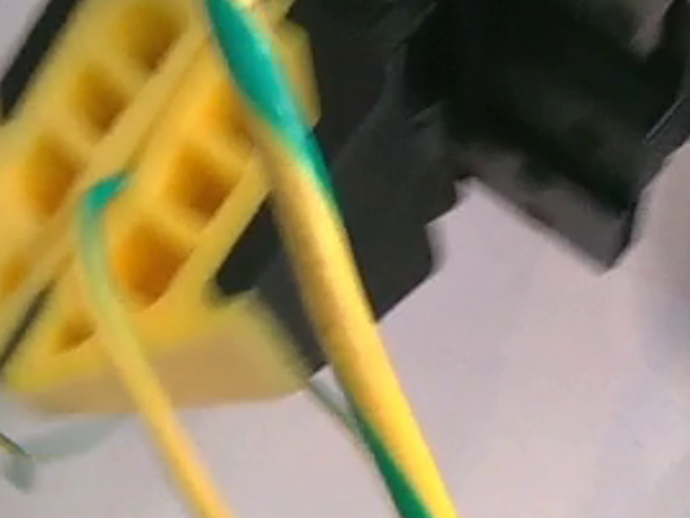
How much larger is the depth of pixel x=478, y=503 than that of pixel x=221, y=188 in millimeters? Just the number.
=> 286
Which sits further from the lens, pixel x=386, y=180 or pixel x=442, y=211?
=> pixel x=442, y=211
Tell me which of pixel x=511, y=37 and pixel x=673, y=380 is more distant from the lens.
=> pixel x=673, y=380
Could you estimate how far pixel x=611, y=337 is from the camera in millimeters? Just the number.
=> 496
